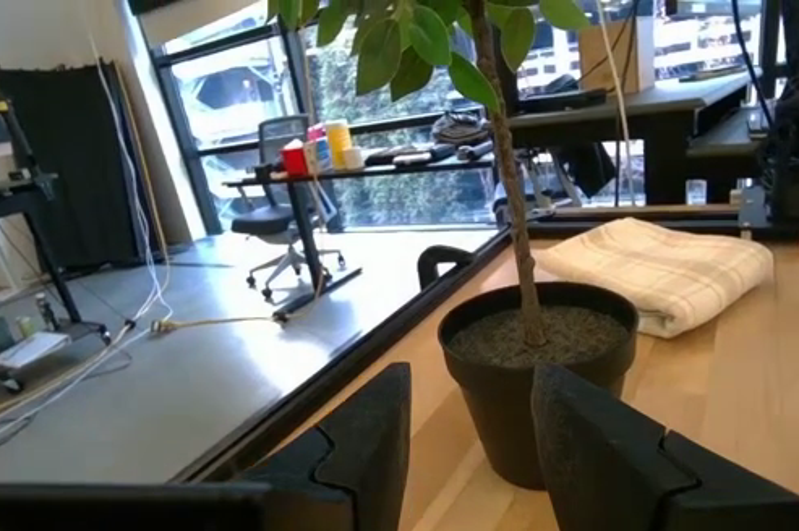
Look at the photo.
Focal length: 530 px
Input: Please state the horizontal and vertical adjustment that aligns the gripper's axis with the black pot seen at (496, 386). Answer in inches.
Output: Move the gripper 1.0 in right and 3.4 in down.
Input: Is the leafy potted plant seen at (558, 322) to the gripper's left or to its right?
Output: The answer is right.
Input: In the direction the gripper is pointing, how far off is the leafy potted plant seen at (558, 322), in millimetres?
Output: I'd say 227 mm.
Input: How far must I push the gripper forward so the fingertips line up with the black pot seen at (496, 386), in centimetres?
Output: 15.4 cm more.
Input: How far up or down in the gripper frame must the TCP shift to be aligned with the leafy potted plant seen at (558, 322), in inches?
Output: It's 3.2 in down.
